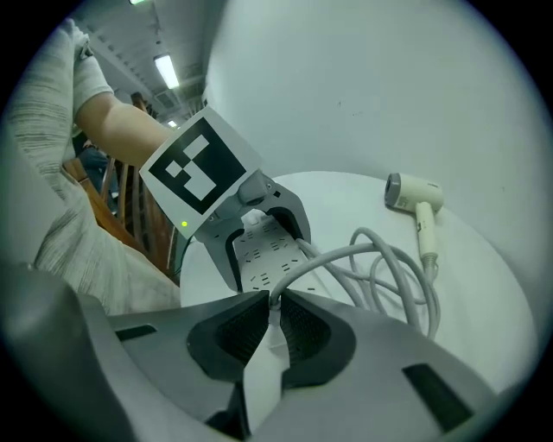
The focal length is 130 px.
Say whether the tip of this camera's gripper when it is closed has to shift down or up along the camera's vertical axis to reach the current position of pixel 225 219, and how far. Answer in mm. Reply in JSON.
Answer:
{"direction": "up", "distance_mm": 57}

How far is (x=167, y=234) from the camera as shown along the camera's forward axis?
1278 millimetres

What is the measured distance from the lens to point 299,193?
34.3 cm

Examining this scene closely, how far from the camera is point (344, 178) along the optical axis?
362 millimetres

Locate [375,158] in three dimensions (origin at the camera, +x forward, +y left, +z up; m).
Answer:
(0.327, -0.306, 0.203)

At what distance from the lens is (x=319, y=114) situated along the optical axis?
1.357 feet

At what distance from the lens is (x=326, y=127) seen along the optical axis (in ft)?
1.395

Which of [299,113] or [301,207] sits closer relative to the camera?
[301,207]

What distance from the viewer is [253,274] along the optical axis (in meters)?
0.165

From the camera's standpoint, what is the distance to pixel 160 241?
44.00 inches

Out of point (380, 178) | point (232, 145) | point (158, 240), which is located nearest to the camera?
point (232, 145)

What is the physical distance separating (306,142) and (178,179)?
643 mm

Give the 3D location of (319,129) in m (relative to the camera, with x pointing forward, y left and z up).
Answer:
(0.459, -0.172, 0.387)

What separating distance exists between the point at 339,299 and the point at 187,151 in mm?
218

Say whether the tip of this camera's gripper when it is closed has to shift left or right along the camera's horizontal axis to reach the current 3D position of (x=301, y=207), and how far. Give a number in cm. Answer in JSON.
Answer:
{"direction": "right", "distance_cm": 3.9}

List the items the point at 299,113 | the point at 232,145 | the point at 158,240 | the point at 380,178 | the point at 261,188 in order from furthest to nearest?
the point at 158,240
the point at 299,113
the point at 380,178
the point at 261,188
the point at 232,145

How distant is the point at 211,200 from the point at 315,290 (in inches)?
5.71

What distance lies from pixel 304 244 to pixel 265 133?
953mm

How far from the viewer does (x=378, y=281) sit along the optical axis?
0.135 meters

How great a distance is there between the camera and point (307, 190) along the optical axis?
349 millimetres

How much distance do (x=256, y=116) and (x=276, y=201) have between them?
1032 millimetres

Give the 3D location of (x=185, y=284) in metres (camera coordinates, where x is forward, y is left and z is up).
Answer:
(0.199, 0.171, -0.114)

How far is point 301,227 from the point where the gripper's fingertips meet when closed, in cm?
9.3

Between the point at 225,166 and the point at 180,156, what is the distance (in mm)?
32

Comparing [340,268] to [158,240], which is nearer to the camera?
[340,268]

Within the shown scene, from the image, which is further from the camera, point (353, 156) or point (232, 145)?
point (353, 156)

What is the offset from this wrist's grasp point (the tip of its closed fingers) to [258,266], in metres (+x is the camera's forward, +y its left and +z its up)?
(0.066, 0.019, -0.006)
